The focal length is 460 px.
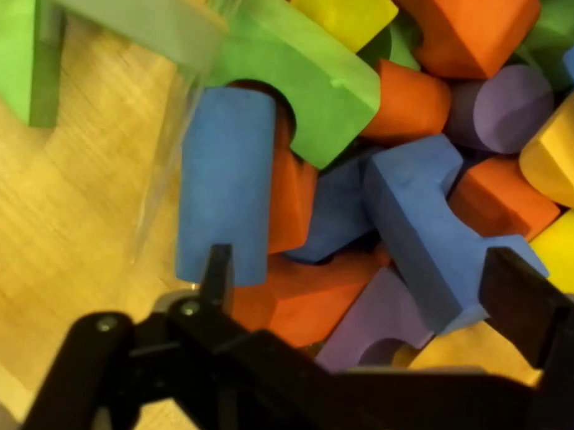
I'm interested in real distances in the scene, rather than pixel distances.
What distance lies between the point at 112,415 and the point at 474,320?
141 millimetres

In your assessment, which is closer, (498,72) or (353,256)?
(498,72)

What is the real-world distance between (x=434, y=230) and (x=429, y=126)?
2.31 inches

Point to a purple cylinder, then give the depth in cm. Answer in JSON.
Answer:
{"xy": [514, 108], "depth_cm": 20.1}

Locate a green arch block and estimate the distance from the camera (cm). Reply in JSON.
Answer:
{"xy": [312, 84], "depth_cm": 18.1}

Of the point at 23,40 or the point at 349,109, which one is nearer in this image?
the point at 349,109

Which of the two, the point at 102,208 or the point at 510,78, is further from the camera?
the point at 102,208

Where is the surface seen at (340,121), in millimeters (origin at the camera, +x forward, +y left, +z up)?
(187, -22, 38)

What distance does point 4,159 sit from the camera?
25.2 cm

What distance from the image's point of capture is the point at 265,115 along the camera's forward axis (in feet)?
0.61

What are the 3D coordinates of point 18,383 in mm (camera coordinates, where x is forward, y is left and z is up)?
(279, 166, -105)

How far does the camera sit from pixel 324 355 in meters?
0.23

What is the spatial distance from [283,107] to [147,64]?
4.08 inches

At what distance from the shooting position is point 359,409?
7.3 cm

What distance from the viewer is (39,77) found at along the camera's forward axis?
220 mm

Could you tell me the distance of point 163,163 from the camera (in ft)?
0.85

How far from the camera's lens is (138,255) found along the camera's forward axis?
0.27 metres

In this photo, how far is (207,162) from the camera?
0.18m

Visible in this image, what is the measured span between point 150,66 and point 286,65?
10.8 centimetres
